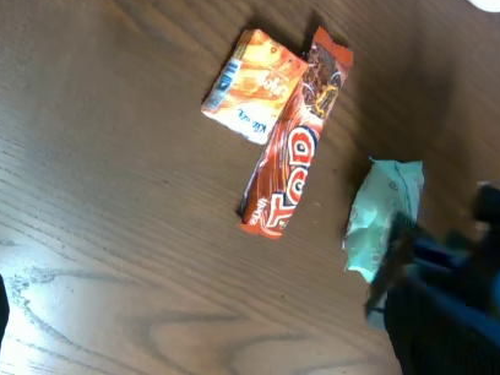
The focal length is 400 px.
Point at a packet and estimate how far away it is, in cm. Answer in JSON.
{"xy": [273, 190], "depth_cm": 33.2}
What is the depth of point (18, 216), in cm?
29.6
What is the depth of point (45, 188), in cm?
29.7
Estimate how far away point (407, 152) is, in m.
0.393
